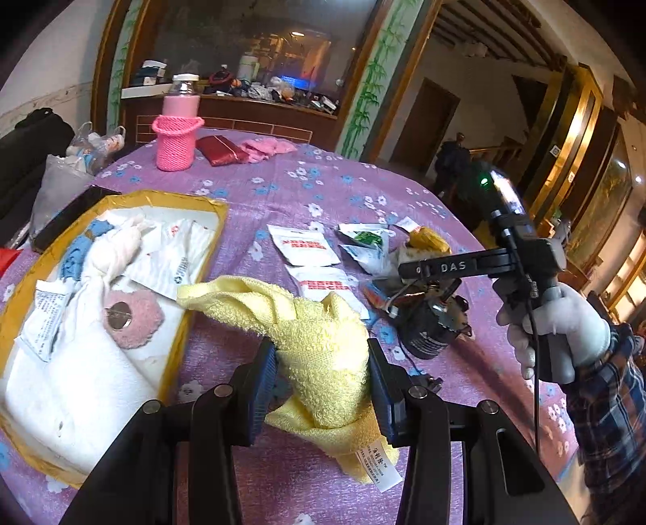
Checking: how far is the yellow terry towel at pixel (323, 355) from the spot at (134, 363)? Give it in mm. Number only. 150
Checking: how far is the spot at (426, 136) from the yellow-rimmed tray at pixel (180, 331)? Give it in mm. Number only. 5182
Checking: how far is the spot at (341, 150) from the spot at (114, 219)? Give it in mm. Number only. 1359
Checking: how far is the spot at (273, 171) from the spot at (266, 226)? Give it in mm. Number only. 226
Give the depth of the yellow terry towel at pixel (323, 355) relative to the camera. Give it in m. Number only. 0.103
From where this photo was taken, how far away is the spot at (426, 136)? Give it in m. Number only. 3.926
